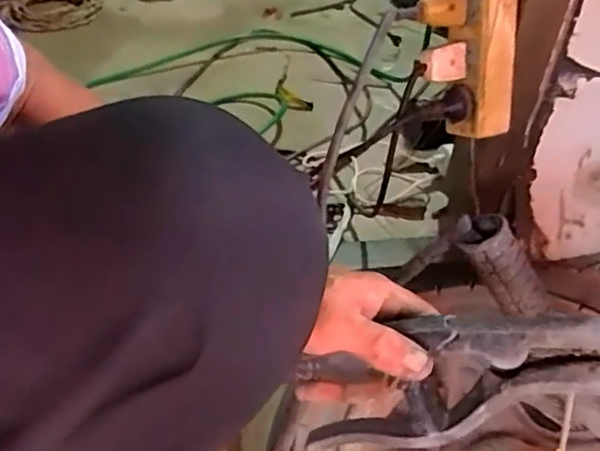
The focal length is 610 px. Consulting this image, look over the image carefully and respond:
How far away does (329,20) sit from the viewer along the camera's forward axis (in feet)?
4.375

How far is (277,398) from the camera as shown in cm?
62.5

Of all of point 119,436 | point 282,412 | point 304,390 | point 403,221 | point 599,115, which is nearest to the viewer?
point 119,436

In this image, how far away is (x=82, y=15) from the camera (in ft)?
4.406

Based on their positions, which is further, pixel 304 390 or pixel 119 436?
pixel 304 390

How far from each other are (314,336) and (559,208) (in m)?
0.446

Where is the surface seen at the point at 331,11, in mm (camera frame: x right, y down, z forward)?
(59, -450, 1337)

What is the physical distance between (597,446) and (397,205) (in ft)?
1.158

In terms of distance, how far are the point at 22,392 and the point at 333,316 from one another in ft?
0.653

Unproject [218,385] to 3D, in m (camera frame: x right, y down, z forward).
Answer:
(-0.032, 0.062, 0.228)

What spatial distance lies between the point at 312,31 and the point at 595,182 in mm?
769

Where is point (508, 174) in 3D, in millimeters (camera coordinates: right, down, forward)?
(226, -54, 713)

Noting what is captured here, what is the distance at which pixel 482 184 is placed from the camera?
718 millimetres

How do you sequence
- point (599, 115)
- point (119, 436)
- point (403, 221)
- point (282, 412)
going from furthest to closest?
point (403, 221)
point (599, 115)
point (282, 412)
point (119, 436)

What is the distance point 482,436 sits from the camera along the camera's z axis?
1.894 ft

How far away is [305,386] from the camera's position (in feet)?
1.373

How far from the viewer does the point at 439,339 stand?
37.9 centimetres

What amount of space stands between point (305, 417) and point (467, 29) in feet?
1.277

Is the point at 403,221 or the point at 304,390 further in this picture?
the point at 403,221

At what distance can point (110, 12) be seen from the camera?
1.351 meters

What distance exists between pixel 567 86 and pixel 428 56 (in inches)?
5.84

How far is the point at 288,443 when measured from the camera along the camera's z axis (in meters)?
0.507
